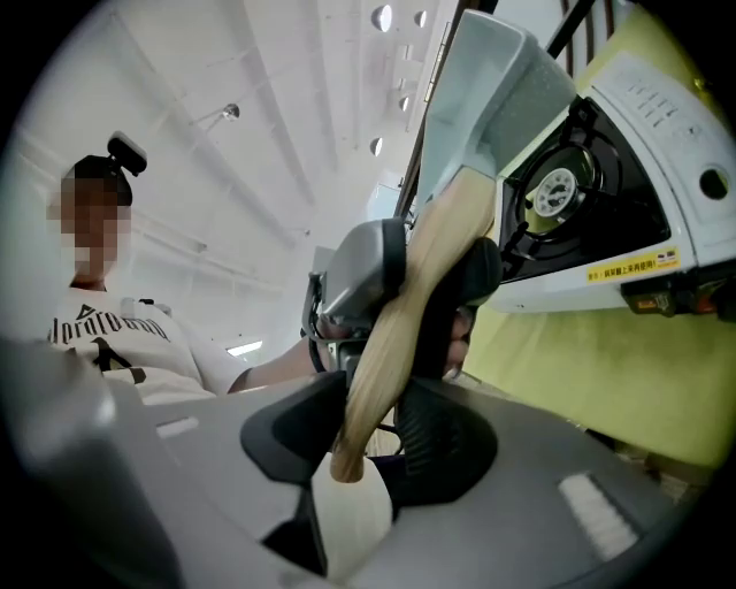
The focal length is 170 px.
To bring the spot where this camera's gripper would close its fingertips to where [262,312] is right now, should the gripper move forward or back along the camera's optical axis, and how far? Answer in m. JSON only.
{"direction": "forward", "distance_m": 3.864}

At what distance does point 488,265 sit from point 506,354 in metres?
0.25

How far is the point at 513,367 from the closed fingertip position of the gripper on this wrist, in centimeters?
24.7

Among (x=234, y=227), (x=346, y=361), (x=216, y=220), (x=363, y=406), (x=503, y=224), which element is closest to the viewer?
(x=363, y=406)

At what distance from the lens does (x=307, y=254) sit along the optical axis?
486.4 cm

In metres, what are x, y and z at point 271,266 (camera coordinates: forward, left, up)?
(3.987, 2.508, 0.598)

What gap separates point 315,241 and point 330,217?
0.85 m

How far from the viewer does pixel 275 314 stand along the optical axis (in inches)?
179.42

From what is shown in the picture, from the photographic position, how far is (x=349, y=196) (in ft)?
16.72

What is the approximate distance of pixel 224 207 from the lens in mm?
2189

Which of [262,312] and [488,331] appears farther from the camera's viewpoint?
[262,312]

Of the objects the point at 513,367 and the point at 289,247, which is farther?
the point at 289,247

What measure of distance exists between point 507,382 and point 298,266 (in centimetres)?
516.9

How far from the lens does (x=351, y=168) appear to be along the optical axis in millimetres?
4897

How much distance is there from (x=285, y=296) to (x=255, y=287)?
1177 millimetres

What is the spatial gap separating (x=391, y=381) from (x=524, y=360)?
24.1 cm

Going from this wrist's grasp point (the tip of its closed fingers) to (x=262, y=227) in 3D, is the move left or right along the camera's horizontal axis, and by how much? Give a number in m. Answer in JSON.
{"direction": "left", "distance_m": 2.333}

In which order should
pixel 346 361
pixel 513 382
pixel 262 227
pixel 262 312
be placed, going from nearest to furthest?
pixel 346 361 < pixel 513 382 < pixel 262 227 < pixel 262 312

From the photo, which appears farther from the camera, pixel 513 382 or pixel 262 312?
pixel 262 312

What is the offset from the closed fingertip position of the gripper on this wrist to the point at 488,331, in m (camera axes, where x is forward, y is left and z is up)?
(0.190, -0.229, -0.027)

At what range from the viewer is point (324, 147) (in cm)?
389.4

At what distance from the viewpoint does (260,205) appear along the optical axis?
287.2cm

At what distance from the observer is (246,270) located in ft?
10.24

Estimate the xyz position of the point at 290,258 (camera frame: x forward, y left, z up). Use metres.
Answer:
(4.732, 2.374, 0.925)

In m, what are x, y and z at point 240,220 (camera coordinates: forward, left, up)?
(2.628, 2.408, 1.281)

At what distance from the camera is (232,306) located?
9.617 feet

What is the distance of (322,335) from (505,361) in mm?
276
